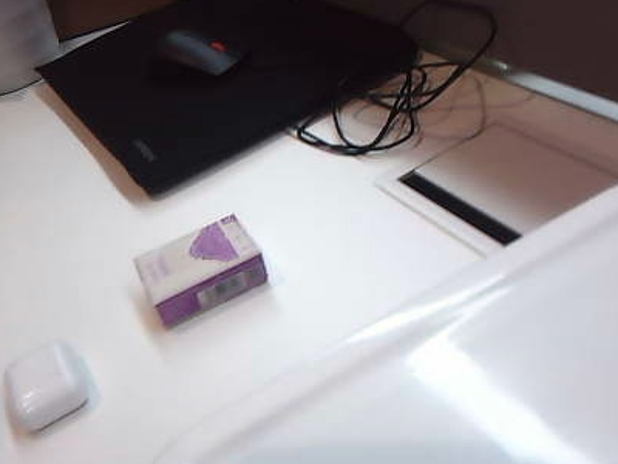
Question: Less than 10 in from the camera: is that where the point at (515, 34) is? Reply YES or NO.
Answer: NO.

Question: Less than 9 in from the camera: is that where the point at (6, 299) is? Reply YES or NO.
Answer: NO.

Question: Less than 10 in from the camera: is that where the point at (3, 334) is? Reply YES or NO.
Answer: NO.

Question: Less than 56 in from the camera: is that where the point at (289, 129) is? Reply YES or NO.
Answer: YES.

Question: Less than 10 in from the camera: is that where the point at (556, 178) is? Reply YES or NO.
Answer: NO.

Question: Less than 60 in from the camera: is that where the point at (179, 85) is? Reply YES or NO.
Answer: YES.

